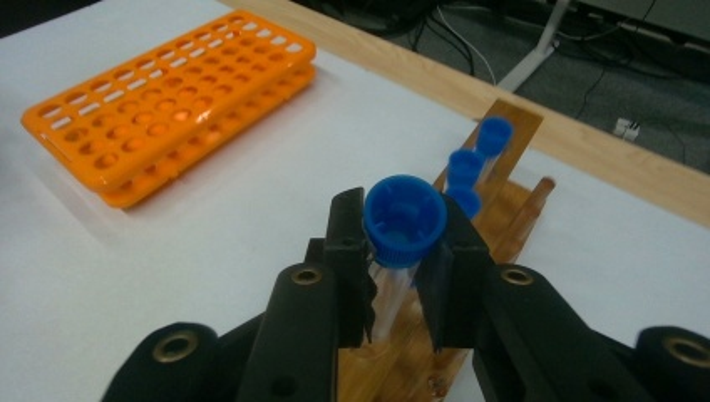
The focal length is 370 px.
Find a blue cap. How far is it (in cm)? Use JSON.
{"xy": [406, 208], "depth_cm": 8.5}
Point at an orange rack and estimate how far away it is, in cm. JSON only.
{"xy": [139, 121], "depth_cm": 30.5}
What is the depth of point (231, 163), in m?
0.337
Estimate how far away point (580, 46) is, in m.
1.609
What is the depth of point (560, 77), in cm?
147.1
